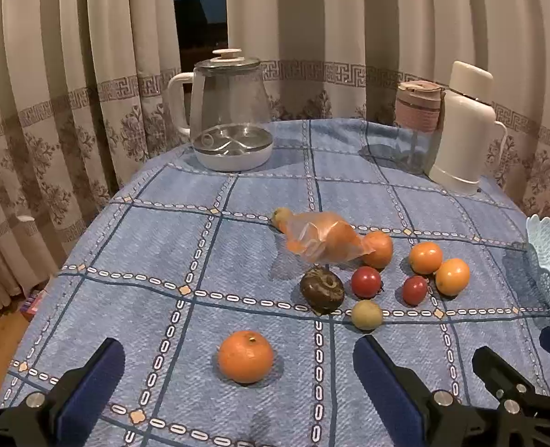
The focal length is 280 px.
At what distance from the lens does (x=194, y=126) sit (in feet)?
1.570

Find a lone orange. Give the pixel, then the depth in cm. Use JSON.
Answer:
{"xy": [246, 355], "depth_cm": 17.6}

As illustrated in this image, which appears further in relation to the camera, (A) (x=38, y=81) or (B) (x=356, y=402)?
(A) (x=38, y=81)

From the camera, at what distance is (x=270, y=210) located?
373 millimetres

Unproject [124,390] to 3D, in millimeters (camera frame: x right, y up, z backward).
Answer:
(-110, -123, -162)

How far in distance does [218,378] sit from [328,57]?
64.5cm

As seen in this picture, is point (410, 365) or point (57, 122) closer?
point (410, 365)

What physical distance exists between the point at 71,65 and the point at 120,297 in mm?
636

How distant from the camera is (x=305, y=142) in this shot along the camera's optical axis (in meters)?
0.579

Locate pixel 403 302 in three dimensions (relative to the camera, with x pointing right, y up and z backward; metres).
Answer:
(0.130, -0.074, -0.255)

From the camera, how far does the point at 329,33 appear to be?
0.526m

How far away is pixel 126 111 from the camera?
21.06 inches

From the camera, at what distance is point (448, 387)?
0.577ft

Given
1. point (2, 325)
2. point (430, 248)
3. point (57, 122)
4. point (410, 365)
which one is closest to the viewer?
point (410, 365)

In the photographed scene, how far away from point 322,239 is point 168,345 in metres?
0.167

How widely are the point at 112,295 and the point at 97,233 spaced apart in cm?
10.9

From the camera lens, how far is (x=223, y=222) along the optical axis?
0.345 m

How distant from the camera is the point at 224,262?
28.9 centimetres
